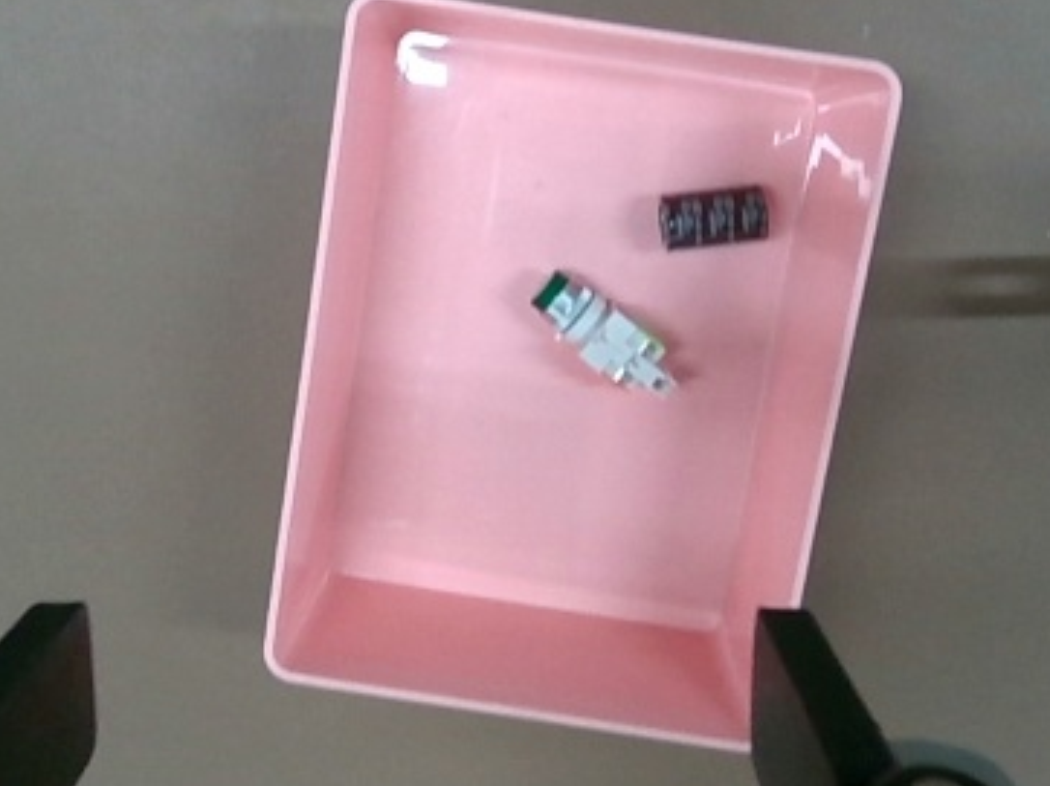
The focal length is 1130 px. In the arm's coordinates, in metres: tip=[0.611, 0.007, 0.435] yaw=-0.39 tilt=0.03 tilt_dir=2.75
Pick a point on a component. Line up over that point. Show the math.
Component: pixel (584, 317)
Spot straight below the gripper: (501, 295)
Gap right in the picture: about 0.043 m
Gap up in the picture: about -0.010 m
Picture right, in the arm's axes = (cos(yaw), sin(yaw)) = (cos(-0.39), sin(-0.39)) = (0.925, -0.380)
Picture up, in the arm's axes = (-sin(yaw), cos(yaw)) = (0.380, 0.925)
Move = gap right * picture right + gap up * picture up = 0.043 * (0.925, -0.380) + (-0.010) * (0.380, 0.925) = (0.036, -0.026) m
Target = tip + move = (0.611, 0.007) + (0.036, -0.026) = (0.647, -0.019) m
Length of the move = sqrt(0.036^2 + (-0.026)^2) = 0.044 m
Lined up before moving (within 0.02 m)? 0.044 >= 0.02, so no
